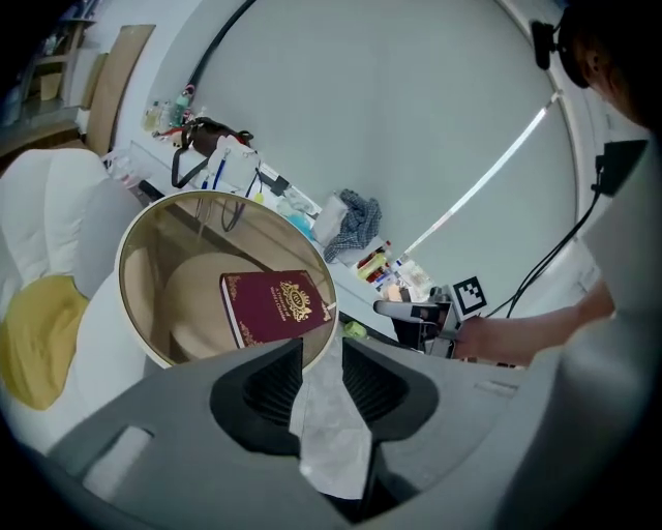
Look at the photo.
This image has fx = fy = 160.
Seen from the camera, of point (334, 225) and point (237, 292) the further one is point (334, 225).
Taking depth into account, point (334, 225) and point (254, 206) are 37.3 centimeters apart.
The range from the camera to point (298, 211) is 76.8 centimeters.
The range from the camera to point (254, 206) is 59.4 centimeters.
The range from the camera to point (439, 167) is 66.1 centimeters.
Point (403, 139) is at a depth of 61.4 centimeters.
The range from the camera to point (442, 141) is 58.3 centimeters.
